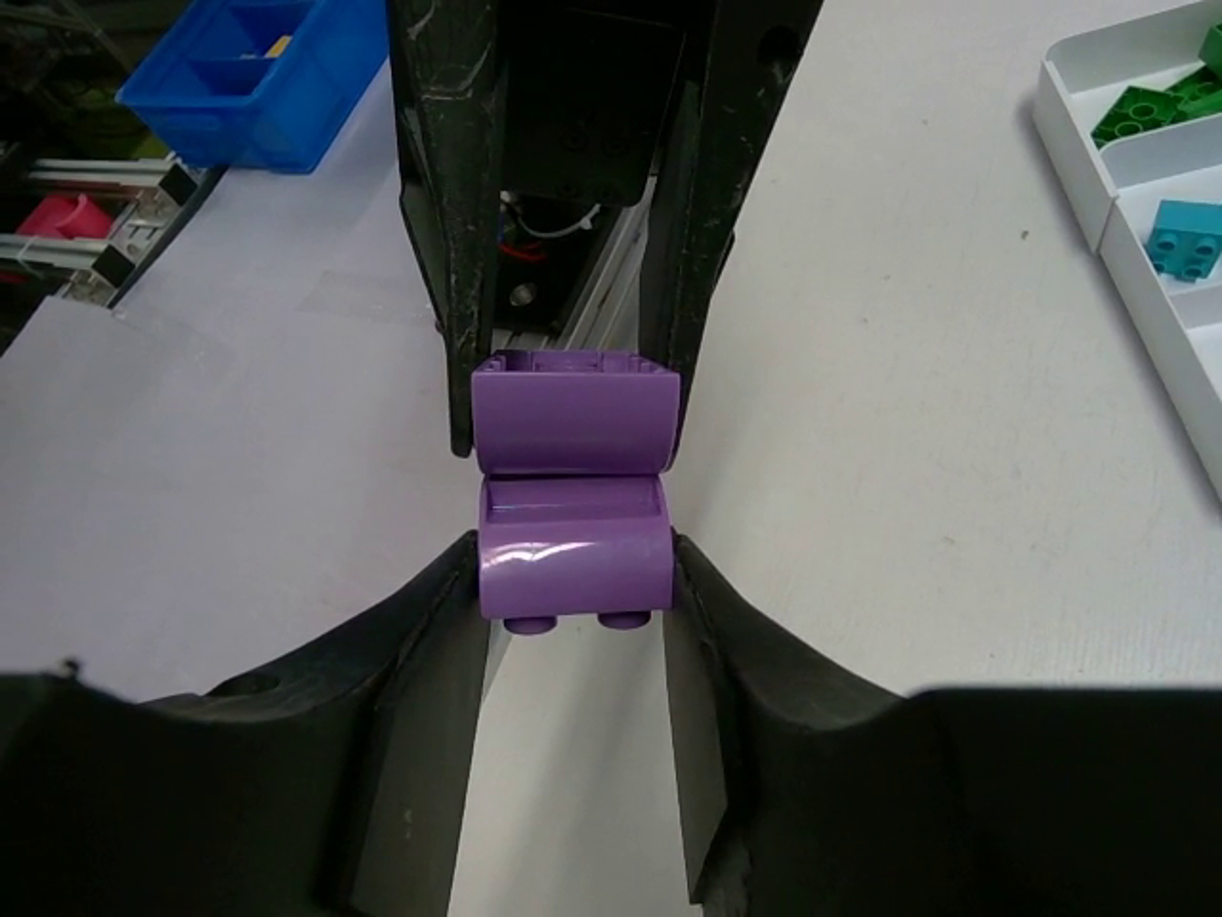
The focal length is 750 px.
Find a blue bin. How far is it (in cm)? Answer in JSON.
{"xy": [226, 104], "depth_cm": 65.7}
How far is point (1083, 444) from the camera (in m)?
0.364
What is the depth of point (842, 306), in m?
0.448
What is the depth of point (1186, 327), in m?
0.369
